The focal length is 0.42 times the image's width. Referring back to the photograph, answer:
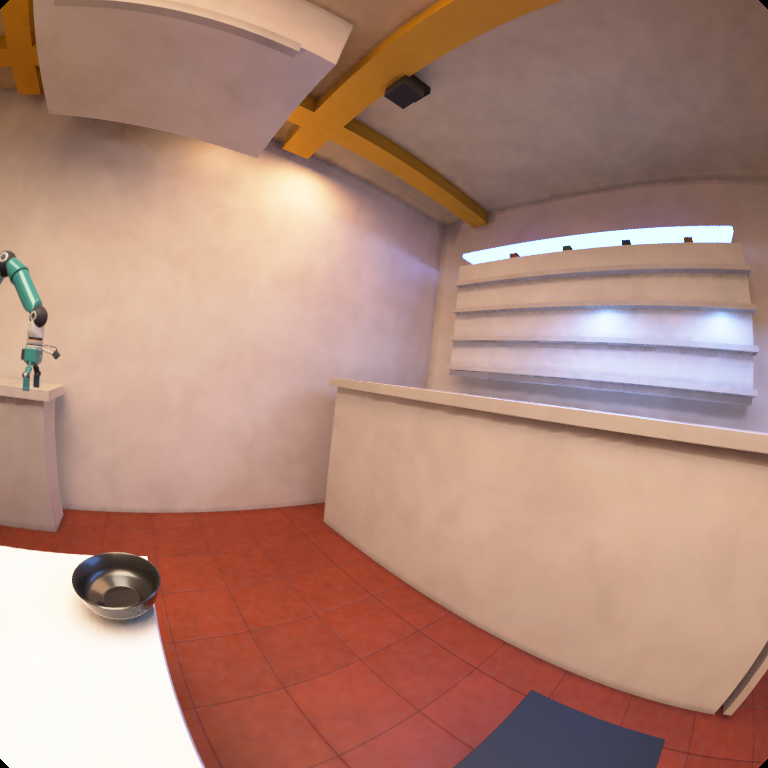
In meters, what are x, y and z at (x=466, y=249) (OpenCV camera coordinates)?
(0.894, -1.458, 3.223)

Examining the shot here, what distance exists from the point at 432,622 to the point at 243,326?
2243 millimetres

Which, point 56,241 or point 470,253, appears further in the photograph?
point 470,253

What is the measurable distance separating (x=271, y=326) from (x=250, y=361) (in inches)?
12.35

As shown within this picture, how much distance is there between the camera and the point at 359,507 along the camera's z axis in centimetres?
204.3

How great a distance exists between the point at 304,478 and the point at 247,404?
0.822 metres

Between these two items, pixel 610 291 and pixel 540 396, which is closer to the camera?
pixel 610 291

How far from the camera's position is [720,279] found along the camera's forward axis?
1.226m

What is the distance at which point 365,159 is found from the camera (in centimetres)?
239.5

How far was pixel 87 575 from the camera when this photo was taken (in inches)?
10.47

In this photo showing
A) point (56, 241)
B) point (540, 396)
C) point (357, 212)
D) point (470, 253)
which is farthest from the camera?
point (470, 253)

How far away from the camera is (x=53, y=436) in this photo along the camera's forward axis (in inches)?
48.63

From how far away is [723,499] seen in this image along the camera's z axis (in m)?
0.594

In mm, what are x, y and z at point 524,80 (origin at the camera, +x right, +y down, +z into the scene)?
(862, -1863, 1221)

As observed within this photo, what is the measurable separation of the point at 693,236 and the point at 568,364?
146.8cm

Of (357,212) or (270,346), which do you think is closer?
(270,346)

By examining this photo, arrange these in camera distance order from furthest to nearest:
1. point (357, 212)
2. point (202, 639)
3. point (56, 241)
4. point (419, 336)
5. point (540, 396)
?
point (419, 336) → point (357, 212) → point (540, 396) → point (56, 241) → point (202, 639)

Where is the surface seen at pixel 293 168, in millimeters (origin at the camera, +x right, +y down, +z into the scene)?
(-773, -1841, 2264)

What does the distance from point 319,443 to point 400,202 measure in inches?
100.86

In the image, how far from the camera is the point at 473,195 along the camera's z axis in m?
2.742

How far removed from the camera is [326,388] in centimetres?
271.0

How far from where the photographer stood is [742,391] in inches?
42.53

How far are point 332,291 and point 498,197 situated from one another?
1.882 meters
